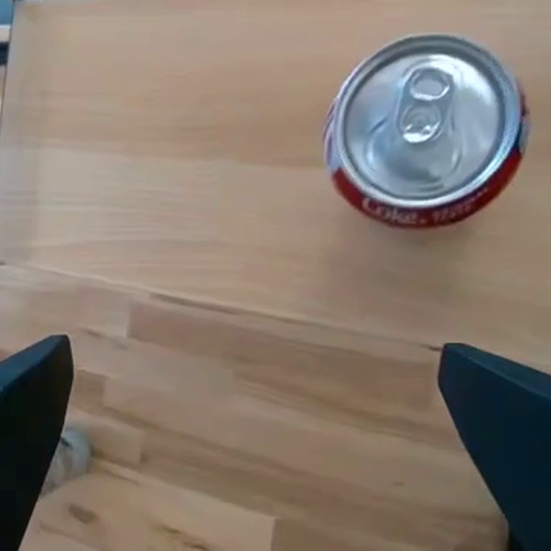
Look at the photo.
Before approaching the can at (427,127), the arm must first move 53 millimeters right and 45 millimeters up.
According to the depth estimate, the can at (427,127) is 153 millimeters from the camera.
